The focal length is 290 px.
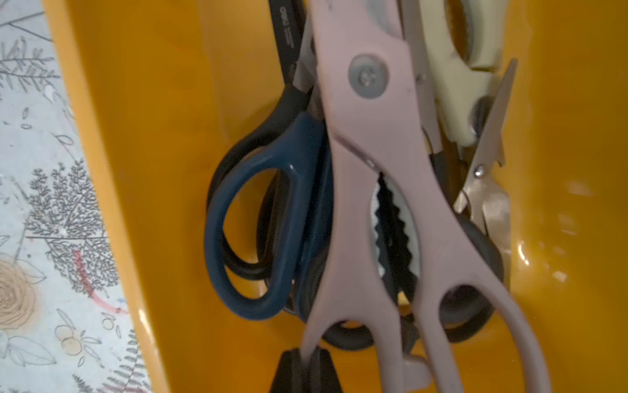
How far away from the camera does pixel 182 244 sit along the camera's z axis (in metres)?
0.09

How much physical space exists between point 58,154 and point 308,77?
0.397 feet

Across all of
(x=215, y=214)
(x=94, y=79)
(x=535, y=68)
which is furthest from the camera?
(x=535, y=68)

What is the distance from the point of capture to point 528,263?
0.465ft

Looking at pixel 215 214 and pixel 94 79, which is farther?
pixel 215 214

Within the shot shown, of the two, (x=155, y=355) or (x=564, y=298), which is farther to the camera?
(x=564, y=298)

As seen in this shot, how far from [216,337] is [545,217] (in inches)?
5.69

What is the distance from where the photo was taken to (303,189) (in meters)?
0.10

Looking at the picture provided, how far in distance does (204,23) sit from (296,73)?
4.4 cm

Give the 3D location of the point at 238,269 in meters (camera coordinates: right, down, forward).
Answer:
(-0.029, 0.026, 0.113)

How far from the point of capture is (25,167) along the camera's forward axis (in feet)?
0.44

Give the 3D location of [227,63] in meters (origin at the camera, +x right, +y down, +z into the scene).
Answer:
(-0.036, -0.052, 0.122)

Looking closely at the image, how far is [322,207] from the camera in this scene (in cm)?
10.3

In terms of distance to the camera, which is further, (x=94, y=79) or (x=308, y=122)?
(x=308, y=122)

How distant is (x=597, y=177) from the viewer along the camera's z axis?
0.11 metres

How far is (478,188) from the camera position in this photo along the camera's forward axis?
0.13 m

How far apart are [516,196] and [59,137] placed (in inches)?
8.30

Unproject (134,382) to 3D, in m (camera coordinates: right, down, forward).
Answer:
(-0.097, 0.094, 0.155)

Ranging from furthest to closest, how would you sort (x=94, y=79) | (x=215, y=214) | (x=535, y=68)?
(x=535, y=68)
(x=215, y=214)
(x=94, y=79)

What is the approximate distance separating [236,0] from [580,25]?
12.8 centimetres

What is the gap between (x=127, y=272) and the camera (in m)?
0.07

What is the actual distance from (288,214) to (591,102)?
0.11 metres

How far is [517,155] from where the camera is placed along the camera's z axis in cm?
13.4
